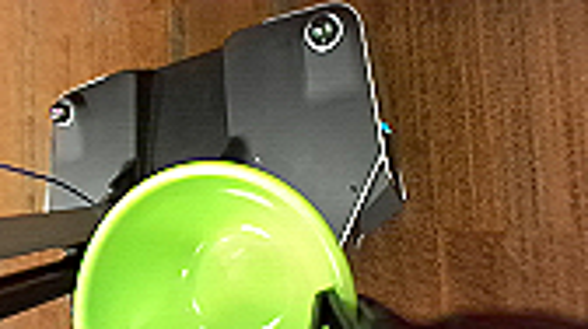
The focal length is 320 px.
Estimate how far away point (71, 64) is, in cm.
102.0
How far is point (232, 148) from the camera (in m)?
0.50
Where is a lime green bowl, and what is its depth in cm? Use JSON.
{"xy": [215, 253], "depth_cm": 17.3}
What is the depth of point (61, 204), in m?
0.60
